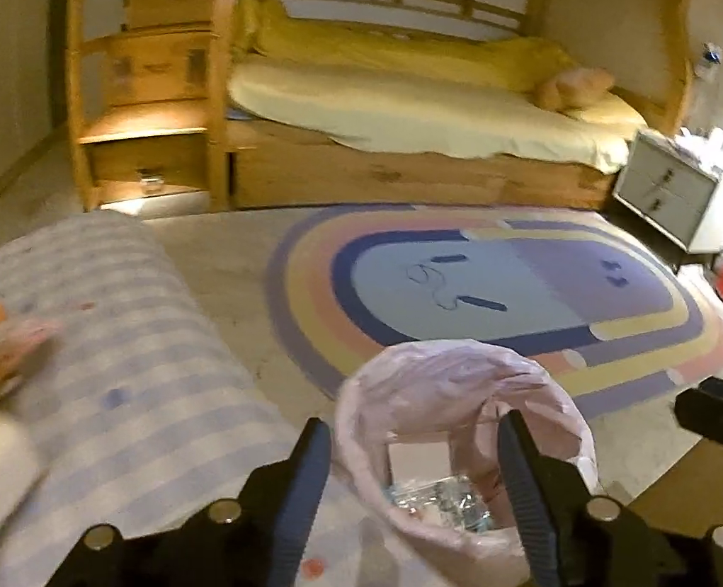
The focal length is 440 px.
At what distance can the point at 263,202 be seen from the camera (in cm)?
130.6

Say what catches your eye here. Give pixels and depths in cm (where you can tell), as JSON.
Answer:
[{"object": "desk", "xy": [132, 355], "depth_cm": 24.0}, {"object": "clear printed wrapper", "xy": [443, 497]}, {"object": "white box", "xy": [418, 458], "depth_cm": 53.7}, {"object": "grey nightstand", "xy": [666, 189], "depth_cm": 132.7}]

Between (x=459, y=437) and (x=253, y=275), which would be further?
(x=253, y=275)

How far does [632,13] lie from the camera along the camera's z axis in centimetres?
161.8

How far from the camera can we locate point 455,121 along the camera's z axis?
4.243 ft

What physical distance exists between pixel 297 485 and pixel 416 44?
258.4cm

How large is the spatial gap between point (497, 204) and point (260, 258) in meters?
0.900

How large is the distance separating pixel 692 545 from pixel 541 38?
9.858 ft

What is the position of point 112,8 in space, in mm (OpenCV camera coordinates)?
(-1451, -1614, 1776)

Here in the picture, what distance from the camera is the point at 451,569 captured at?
1.051 feet

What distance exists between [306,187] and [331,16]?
5.103ft

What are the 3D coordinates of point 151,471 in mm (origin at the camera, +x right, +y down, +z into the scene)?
(-104, 83, 181)

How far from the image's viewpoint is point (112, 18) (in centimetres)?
181.0

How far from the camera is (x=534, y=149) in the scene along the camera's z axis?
1410 millimetres

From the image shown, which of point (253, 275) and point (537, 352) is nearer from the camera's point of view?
point (537, 352)

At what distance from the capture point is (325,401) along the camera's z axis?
0.758m

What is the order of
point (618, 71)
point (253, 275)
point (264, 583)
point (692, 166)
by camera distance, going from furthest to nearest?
point (618, 71)
point (692, 166)
point (253, 275)
point (264, 583)

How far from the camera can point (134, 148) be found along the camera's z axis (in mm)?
1217
